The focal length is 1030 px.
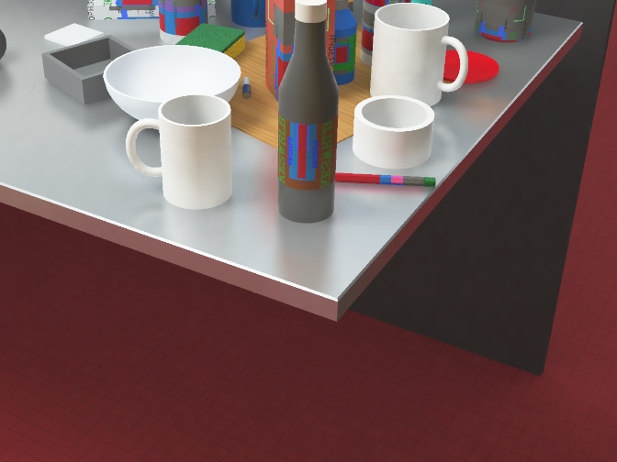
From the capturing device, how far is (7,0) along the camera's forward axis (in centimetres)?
157.3

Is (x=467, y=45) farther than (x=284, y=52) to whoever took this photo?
Yes

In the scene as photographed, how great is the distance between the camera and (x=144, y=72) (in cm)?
129.5

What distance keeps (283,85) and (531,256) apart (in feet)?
3.584

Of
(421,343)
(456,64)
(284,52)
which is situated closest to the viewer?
(284,52)

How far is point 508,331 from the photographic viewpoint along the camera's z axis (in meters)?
2.094

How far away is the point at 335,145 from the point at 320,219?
0.082 metres

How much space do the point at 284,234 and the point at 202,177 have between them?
0.105 metres

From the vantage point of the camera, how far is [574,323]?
226.0cm

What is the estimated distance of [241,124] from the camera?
1.245 metres

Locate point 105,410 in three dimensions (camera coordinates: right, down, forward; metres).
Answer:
(-0.395, 0.349, 1.997)

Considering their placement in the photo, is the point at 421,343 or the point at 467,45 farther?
the point at 421,343

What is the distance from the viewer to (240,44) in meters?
1.411

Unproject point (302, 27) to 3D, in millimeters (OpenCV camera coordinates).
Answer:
(-6, -192, 968)

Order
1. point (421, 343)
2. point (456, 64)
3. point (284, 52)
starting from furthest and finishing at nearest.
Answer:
point (421, 343) → point (456, 64) → point (284, 52)

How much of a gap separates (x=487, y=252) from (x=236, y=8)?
787 mm

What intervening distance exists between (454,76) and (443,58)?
9.2cm

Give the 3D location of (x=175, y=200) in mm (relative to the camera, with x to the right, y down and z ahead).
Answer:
(-140, -32, 1086)

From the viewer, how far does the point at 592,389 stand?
2.081 metres

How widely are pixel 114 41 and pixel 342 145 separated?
0.367 meters

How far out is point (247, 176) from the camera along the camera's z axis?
45.09 inches

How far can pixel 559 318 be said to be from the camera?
227.2 cm
